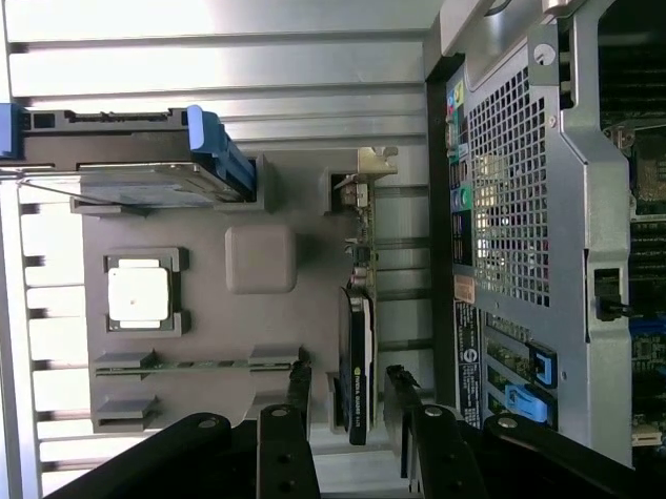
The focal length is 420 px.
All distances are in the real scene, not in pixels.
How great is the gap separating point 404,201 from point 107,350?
0.823 feet

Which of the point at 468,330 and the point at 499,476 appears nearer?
the point at 499,476

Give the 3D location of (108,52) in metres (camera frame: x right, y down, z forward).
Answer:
(-0.169, -0.150, 0.311)

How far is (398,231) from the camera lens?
1.050ft

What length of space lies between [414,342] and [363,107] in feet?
0.609

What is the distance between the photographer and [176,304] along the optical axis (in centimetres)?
30.3

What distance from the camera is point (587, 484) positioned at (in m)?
0.079

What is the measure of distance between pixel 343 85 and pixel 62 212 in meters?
0.234

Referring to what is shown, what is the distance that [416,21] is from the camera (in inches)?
12.40

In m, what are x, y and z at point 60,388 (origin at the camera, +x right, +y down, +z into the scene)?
(-0.211, 0.107, 0.315)

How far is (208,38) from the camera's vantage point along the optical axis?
12.29 inches

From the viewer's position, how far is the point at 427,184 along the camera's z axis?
1.046ft

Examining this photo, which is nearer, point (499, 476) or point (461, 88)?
point (499, 476)

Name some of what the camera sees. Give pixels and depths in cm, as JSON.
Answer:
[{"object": "grey holder tray", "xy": [260, 262], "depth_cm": 17.1}, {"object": "gpu", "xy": [356, 345], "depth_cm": 23.8}]

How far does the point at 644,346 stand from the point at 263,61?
0.360 meters

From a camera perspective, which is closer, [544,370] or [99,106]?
[544,370]

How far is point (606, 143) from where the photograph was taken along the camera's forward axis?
15.9 cm

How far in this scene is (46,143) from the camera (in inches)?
6.22
